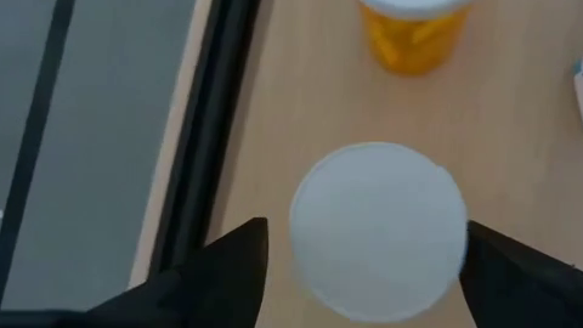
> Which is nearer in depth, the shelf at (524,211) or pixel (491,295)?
pixel (491,295)
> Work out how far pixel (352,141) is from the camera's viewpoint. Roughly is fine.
164 millimetres
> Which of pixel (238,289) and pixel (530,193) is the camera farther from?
pixel (530,193)
